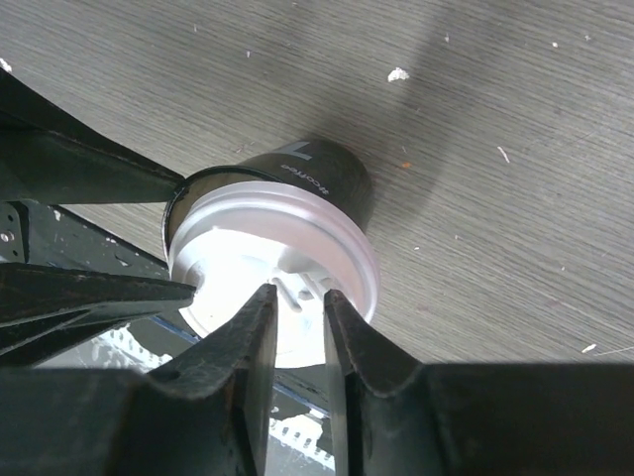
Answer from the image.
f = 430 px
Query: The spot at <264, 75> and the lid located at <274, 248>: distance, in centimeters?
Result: Looks like 13.3 centimeters.
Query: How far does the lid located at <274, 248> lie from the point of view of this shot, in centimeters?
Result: It's roughly 14.3 centimeters from the lens.
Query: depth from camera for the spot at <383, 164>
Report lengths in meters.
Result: 0.237 meters from the camera.
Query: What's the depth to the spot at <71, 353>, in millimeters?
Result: The spot at <71, 353> sits about 445 millimeters away.
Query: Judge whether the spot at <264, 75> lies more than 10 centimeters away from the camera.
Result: yes
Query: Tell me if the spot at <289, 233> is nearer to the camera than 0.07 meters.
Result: no
